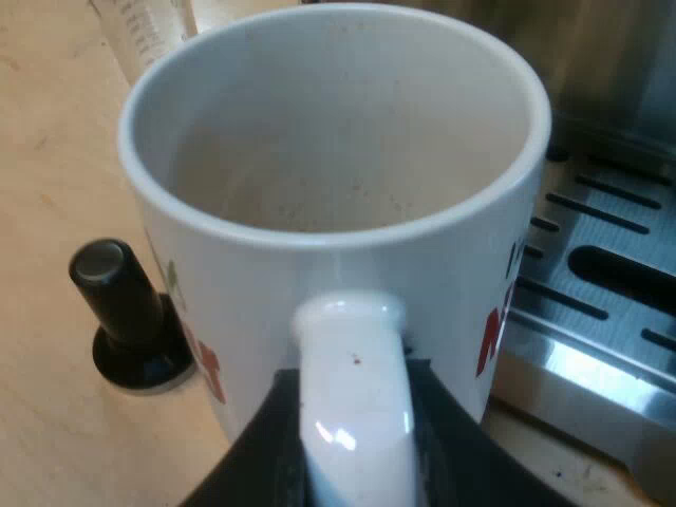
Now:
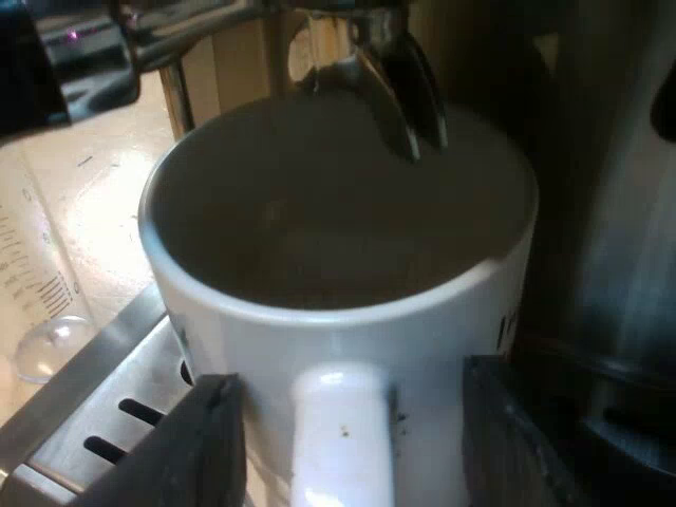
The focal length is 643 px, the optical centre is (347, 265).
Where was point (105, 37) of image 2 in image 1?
out of view
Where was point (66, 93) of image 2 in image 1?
out of view
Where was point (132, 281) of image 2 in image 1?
hidden
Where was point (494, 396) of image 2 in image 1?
on the gripper
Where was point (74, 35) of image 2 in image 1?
out of view
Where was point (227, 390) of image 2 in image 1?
on the gripper
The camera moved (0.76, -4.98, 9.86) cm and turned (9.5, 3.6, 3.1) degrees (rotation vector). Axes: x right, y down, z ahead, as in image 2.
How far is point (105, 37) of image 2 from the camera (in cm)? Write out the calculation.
Same point in image 1: out of view, so can't triangulate
Depth ~ 9.3 cm
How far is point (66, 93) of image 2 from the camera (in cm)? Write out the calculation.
Same point in image 1: out of view, so can't triangulate
Depth ~ 9.4 cm
